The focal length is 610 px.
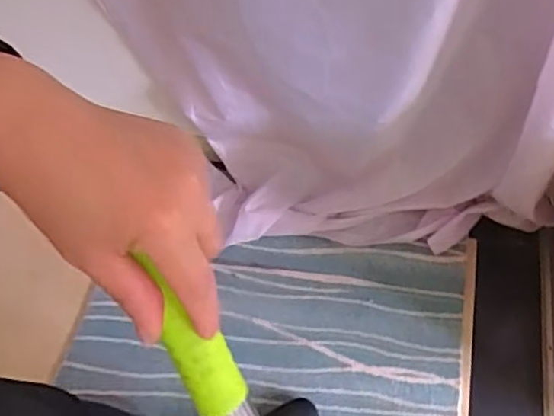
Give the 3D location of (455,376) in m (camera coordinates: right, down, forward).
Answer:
(0.340, 0.317, 1.146)

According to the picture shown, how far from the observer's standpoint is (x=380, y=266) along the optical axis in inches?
50.77

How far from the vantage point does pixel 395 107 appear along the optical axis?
104.0cm

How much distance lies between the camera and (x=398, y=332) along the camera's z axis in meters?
1.210

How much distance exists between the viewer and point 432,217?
1.262m

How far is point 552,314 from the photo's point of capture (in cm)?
117.3

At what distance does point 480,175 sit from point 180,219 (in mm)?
1000

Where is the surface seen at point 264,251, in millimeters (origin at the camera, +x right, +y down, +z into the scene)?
(-17, 88, 1359)

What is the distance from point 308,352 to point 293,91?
0.509m

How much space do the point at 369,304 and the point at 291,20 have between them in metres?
0.605

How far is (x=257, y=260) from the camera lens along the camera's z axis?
135.4cm

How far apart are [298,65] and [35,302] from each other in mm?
810

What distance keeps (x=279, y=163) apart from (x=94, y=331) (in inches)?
19.50

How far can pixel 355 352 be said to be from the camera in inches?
47.69

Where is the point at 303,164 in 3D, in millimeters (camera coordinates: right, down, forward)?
(65, -96, 1348)

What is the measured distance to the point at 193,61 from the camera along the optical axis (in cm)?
112.9

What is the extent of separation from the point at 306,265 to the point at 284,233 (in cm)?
9.7

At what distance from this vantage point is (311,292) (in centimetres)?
129.8
